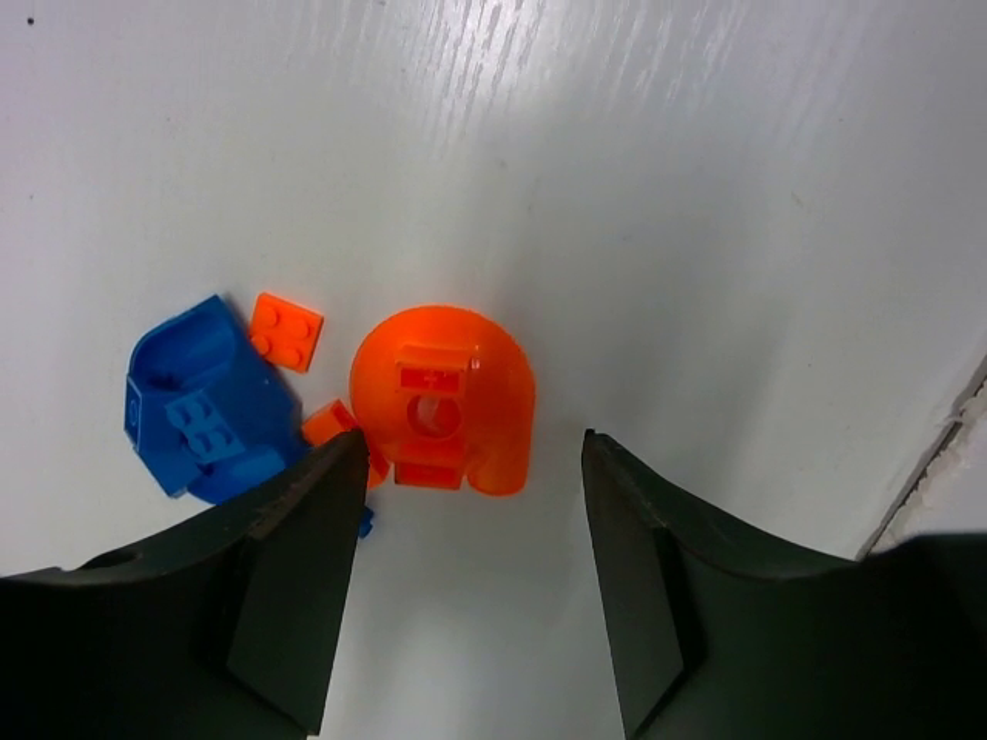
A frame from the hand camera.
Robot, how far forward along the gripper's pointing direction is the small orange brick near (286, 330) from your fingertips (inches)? Around 0.9 inches
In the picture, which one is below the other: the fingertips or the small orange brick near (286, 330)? The fingertips
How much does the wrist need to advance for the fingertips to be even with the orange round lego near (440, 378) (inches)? Around 0.2 inches
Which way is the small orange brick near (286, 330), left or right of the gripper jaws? Left
